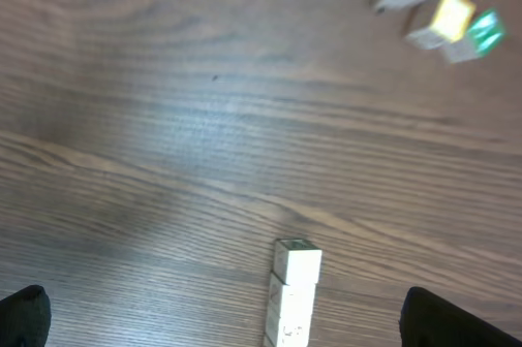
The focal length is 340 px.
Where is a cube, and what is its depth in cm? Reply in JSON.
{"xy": [292, 297], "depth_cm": 28.4}
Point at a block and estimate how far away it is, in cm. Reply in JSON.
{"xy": [298, 256], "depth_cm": 27.9}
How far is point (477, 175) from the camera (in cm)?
34.9
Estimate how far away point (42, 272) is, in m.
0.26
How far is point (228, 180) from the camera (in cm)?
28.4
